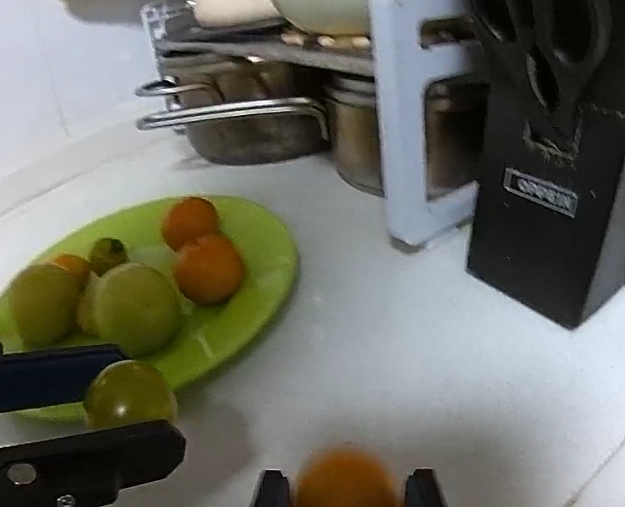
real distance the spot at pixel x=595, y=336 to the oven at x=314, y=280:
no oven in this image
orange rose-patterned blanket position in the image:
not in frame
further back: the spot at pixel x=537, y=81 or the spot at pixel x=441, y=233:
the spot at pixel x=441, y=233
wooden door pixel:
no wooden door in this image
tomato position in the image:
x=129, y=394
